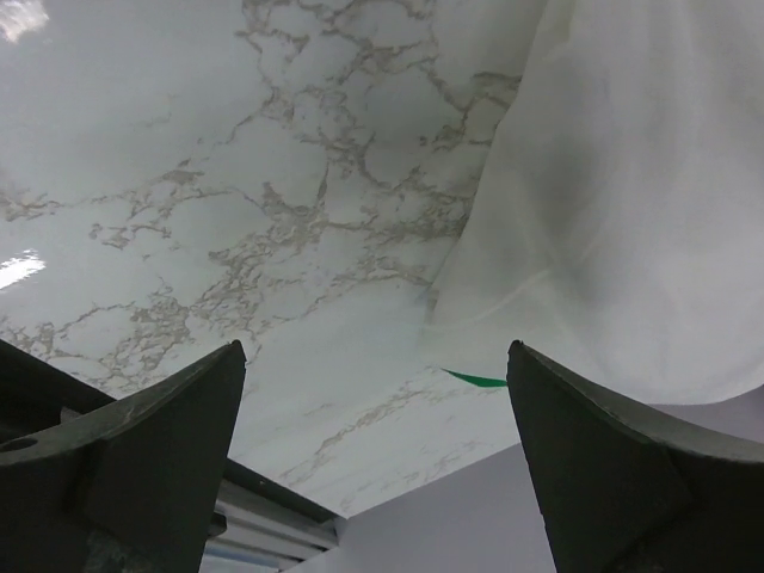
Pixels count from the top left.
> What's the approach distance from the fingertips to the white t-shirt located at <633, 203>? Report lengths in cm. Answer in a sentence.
Counting only the direction the gripper points, the white t-shirt located at <633, 203> is ahead of the jaw tips by 3.1 cm.
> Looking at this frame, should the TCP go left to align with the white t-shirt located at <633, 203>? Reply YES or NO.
NO
